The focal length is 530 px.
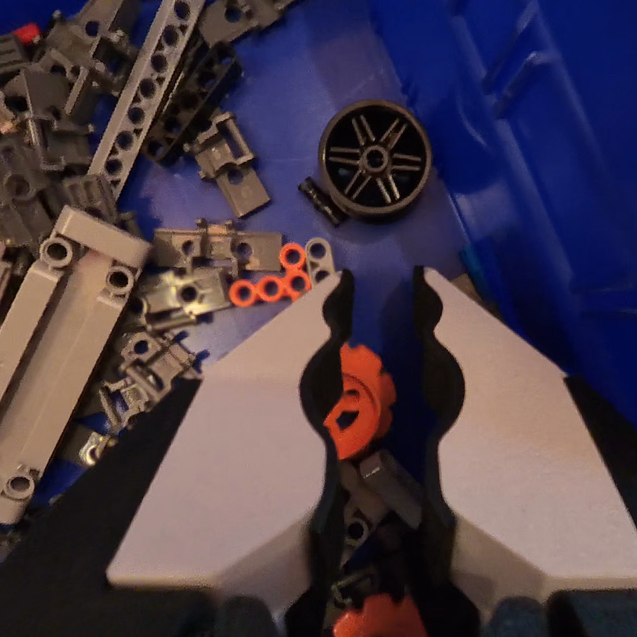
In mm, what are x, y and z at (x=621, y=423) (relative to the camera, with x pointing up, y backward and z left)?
(-17, -78, -49)

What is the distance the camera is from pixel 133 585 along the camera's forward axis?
0.07 meters

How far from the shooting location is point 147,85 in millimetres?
161

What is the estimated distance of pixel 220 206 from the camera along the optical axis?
0.543ft

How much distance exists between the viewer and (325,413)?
107 millimetres

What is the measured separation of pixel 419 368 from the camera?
160 millimetres

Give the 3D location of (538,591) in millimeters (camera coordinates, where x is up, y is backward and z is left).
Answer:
(-32, -59, -26)

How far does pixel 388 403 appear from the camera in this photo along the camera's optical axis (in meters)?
0.15

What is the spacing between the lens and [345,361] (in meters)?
0.14

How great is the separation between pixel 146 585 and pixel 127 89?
13.8cm

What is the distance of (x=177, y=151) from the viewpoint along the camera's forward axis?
15.9 cm

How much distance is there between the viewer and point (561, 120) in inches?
3.43

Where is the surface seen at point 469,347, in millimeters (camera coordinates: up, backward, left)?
(-6, -98, -30)
